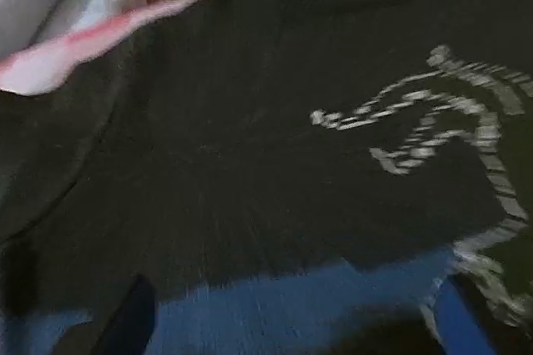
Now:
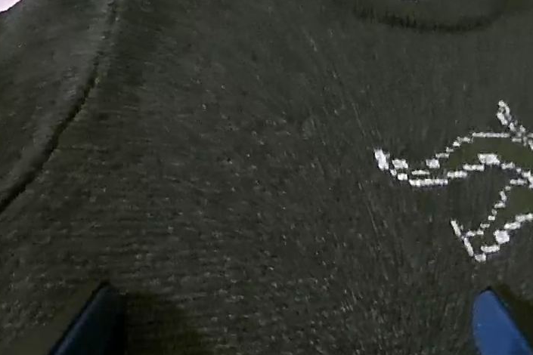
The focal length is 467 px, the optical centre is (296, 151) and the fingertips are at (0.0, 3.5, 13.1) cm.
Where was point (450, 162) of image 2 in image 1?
[379, 105]
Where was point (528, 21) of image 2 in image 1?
out of view
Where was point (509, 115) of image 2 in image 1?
[447, 54]
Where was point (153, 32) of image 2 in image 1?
[155, 72]
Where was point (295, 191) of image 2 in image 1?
[259, 155]
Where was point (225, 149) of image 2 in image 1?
[209, 137]
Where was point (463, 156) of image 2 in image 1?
[392, 98]
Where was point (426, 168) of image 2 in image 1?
[356, 115]
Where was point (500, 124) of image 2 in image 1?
[431, 65]
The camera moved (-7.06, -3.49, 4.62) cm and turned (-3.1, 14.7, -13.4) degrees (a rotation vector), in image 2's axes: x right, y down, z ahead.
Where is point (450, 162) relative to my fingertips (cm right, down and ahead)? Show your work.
Match in image 1: (379, 105)
Lens distortion: small
With the camera's turn undone = (379, 105) rotated by (3.1, -14.7, 13.4) degrees = (271, 87)
Shift in x = 271 - 450 = -179 px
Pixels from centre = 271 - 296 = -25 px
Depth = (focal length * move right - pixels from centre * move ahead) / shift = (467 * (-7.06) - (-25) * 4.62) / (-179) = (-3297.02 - (-115.5)) / (-179) = -3181.52 / (-179) = 17.8 cm
Right of the camera ~ 6.1 cm
Down from the camera ~ 0.4 cm
From the fingertips = (right, down, depth) - fingertips = (6.1, 0.4, 17.8) - (0.0, 3.5, 13.1) = (6.1, -3.1, 4.7) cm
Would the fingertips close on that exact spot? no
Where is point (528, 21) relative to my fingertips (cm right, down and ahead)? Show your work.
Match in image 1: out of view, so can't triangulate
Estimated depth ~ 26.5 cm
Right of the camera ~ 15.0 cm
Down from the camera ~ -8.4 cm
From the fingertips = (right, down, depth) - fingertips = (15.0, -8.4, 26.5) - (0.0, 3.5, 13.1) = (15.0, -11.9, 13.4) cm
Would the fingertips close on that exact spot? no
